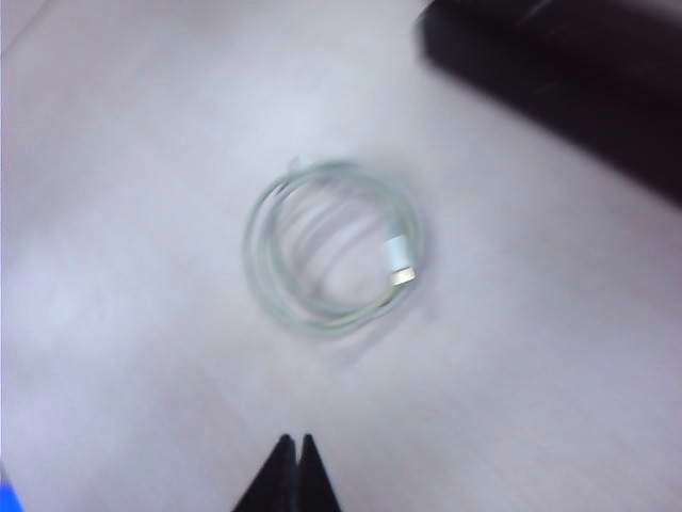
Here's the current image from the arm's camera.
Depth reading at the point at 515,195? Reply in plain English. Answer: Somewhere near 21.7cm.
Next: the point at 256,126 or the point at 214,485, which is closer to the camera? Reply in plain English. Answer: Pretty sure it's the point at 214,485.
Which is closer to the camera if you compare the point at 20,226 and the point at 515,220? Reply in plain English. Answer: The point at 515,220 sits closer.
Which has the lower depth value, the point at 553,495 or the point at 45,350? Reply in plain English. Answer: The point at 553,495 is closest.
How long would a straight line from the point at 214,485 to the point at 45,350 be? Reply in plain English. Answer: My estimate is 14.0cm.
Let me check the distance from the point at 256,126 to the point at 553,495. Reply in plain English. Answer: 23.1cm or so.
